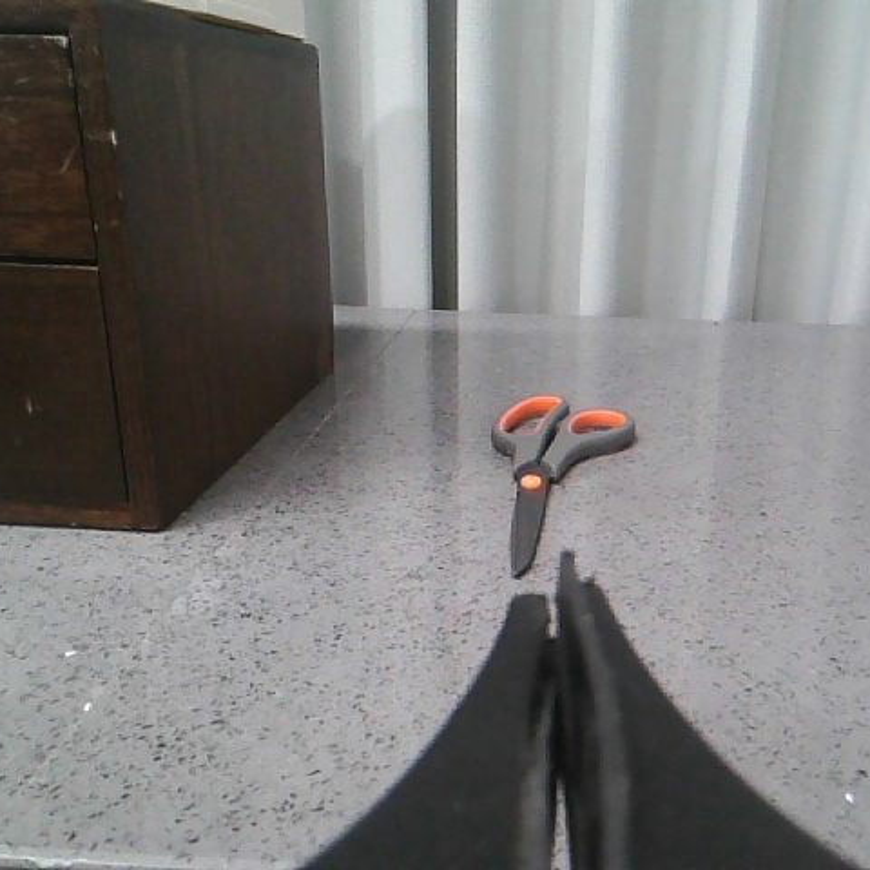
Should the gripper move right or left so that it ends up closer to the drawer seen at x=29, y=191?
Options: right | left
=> left
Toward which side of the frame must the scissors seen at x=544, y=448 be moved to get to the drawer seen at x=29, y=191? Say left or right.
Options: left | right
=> left
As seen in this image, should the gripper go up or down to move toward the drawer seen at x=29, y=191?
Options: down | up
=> up
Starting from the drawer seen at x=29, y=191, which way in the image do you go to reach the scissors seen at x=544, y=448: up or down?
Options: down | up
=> down
